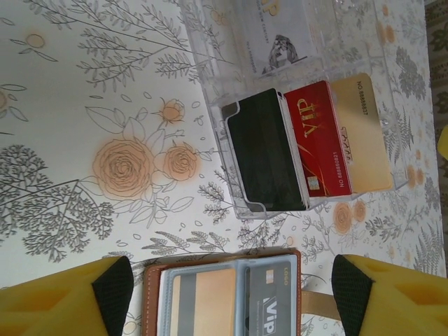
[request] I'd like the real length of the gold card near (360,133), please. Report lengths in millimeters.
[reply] 87 millimeters
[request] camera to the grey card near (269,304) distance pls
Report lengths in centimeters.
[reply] 23.2 centimeters
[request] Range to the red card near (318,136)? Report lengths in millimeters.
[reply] 207 millimeters
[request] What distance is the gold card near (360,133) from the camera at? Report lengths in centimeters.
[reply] 20.2 centimeters
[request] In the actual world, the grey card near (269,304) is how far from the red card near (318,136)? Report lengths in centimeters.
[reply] 14.7 centimeters
